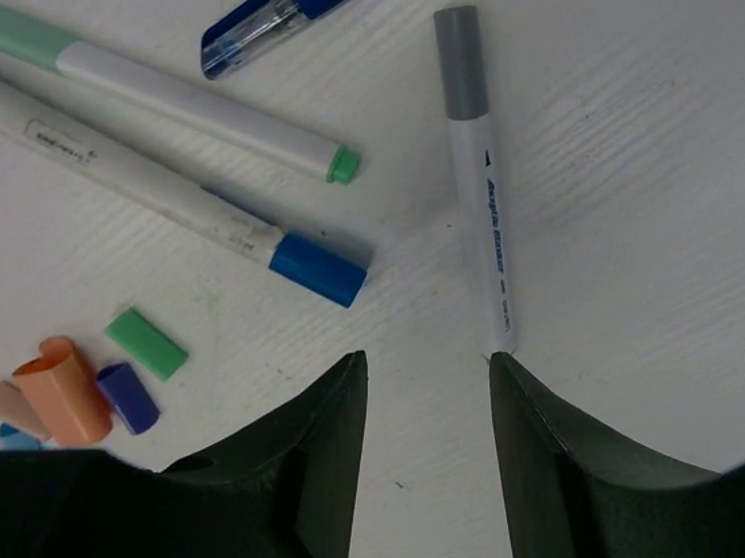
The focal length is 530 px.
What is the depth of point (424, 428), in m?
0.221
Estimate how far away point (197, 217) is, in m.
0.171
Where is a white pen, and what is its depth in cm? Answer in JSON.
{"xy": [472, 153], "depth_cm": 16.5}
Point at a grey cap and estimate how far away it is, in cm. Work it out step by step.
Location: (458, 30)
Edges: (454, 7), (469, 120)
Apparent size = √((469 − 454)² + (120 − 7)²) = 114 px
Physical size ≈ 3.1 cm
Distance from the camera = focal length × physical size ÷ apparent size = 530 × 3.1 ÷ 114 = 14.4 cm
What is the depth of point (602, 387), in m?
0.206
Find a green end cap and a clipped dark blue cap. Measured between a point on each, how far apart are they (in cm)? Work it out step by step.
Green end cap: pixel (131, 331), depth ≈ 20.1 cm
Clipped dark blue cap: pixel (119, 383), depth ≈ 21.3 cm
Offset across the image ≈ 2.6 cm
Depth offset = 21.3 − 20.1 = 1.2 cm
Straight-line distance = √(offset across the image² + depth offset²) = √(2.6² + 1.2²) = 2.9 cm
